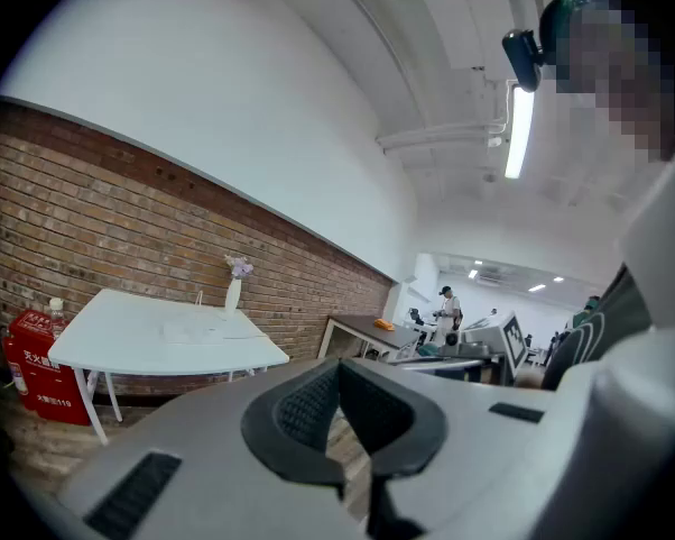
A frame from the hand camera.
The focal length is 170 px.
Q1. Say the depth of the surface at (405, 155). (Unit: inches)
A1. about 83.1 inches

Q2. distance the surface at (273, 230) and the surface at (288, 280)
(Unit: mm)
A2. about 405 millimetres

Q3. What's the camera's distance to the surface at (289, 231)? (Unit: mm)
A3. about 1252 millimetres

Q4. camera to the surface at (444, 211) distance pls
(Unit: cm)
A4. about 275.1 centimetres

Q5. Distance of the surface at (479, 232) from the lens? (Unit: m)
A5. about 2.309 metres

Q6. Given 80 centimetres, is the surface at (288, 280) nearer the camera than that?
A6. no

